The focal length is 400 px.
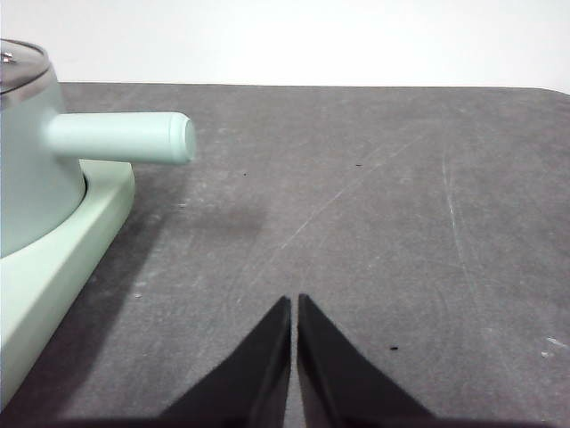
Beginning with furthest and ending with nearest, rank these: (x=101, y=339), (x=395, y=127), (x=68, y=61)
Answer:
1. (x=68, y=61)
2. (x=395, y=127)
3. (x=101, y=339)

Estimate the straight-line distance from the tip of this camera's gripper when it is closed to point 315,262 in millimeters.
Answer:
187

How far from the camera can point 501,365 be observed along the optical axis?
0.237 meters

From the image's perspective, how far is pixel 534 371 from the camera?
23.3cm

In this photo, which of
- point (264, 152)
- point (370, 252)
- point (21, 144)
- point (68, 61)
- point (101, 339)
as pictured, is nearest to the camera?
point (21, 144)

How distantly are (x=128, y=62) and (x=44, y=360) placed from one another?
0.556 meters

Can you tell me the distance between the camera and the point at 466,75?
657mm

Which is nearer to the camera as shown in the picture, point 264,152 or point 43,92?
point 43,92

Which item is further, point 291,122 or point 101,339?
point 291,122

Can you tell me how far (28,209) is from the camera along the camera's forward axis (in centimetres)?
23.3

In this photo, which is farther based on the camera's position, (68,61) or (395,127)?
(68,61)

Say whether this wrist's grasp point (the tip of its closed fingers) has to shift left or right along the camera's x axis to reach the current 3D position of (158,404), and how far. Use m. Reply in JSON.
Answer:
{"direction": "left", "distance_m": 0.072}

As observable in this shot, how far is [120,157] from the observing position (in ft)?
0.777

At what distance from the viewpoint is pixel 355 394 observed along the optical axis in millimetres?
72

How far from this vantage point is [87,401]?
21.5cm

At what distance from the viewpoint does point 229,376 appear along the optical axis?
0.078 meters

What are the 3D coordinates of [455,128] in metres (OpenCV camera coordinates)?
(0.214, -0.110, 0.528)

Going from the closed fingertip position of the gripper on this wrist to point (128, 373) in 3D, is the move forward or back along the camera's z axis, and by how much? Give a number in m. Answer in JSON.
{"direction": "forward", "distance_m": 0.107}

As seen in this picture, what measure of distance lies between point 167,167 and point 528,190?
372 mm

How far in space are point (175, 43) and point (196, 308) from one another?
0.518 meters

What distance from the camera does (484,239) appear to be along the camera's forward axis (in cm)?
33.5

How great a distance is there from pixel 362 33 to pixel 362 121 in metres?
0.178

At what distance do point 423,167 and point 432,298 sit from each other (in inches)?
7.84

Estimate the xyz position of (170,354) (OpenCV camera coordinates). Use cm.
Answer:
(-7.3, 8.5, 24.1)

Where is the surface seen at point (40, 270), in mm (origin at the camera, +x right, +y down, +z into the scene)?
(-138, 32, 222)

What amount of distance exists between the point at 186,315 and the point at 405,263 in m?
0.166

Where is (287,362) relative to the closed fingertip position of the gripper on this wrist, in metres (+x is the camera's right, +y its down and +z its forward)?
(-0.002, 0.011, -0.015)
